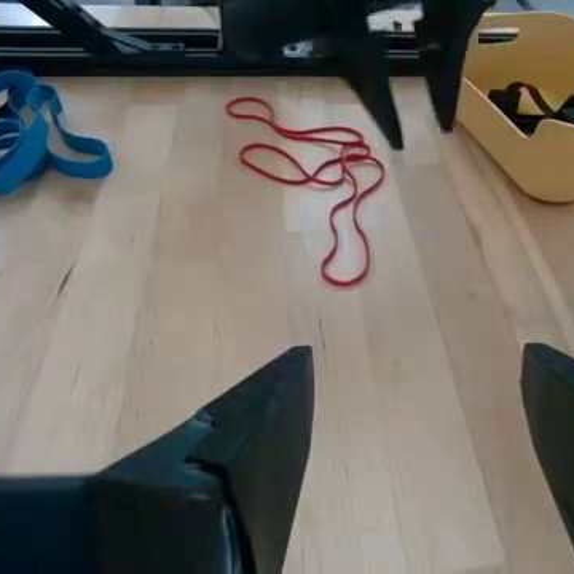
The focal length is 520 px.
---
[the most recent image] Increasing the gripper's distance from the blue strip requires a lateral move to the right.
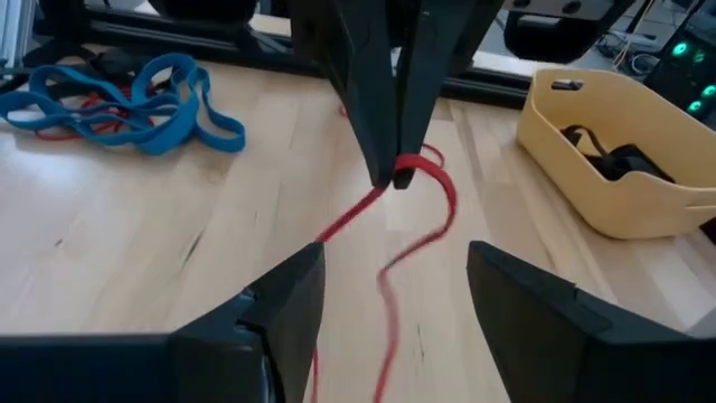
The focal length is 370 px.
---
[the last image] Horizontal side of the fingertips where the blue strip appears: left
